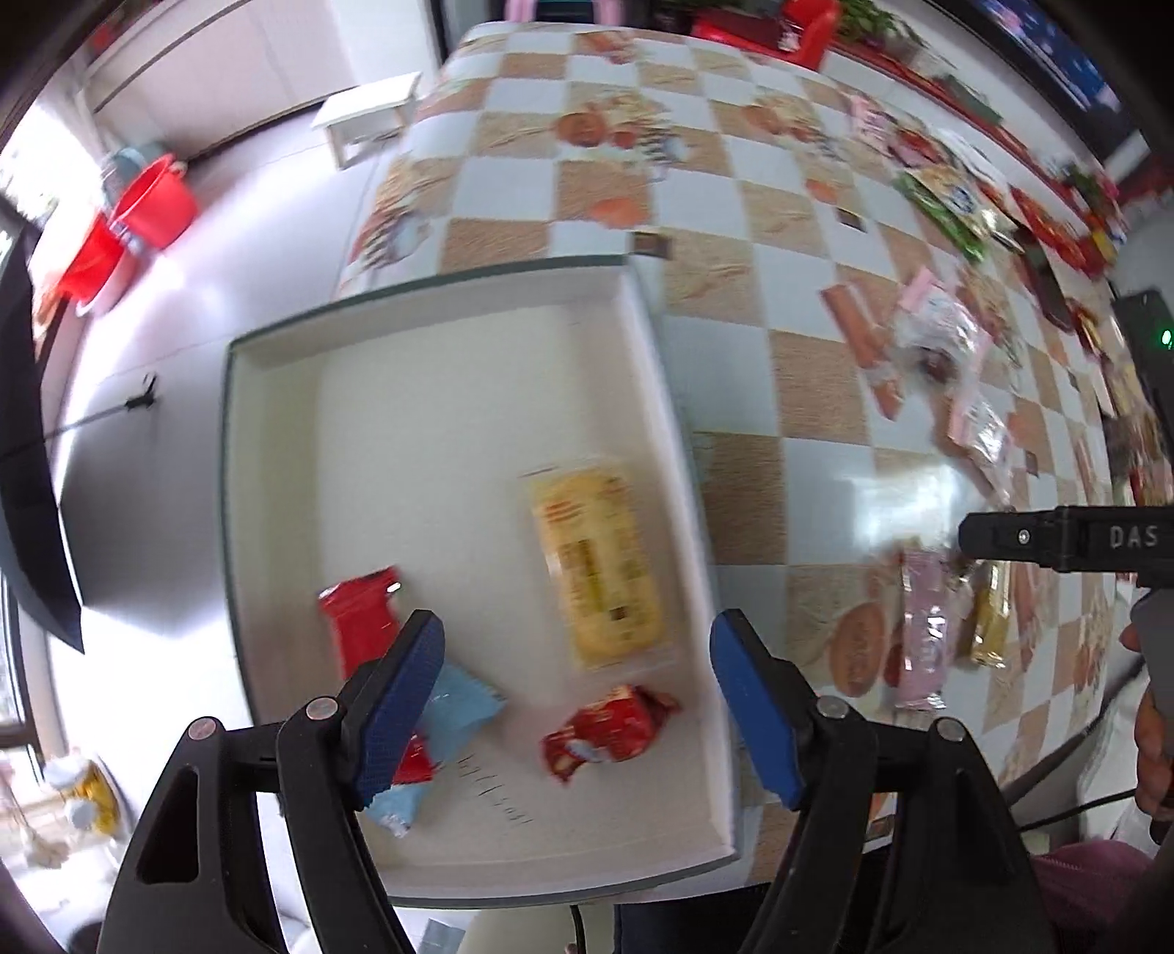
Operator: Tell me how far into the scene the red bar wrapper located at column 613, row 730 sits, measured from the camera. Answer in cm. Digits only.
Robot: 17
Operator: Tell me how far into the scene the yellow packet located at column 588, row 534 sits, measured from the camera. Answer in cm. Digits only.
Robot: 19
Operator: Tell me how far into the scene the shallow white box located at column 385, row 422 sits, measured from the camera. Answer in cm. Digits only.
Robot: 21
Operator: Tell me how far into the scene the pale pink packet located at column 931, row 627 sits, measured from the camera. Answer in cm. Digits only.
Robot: 21
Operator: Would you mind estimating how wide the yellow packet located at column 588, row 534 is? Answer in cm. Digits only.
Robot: 4
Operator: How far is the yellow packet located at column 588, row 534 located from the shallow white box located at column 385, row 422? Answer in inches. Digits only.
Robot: 5
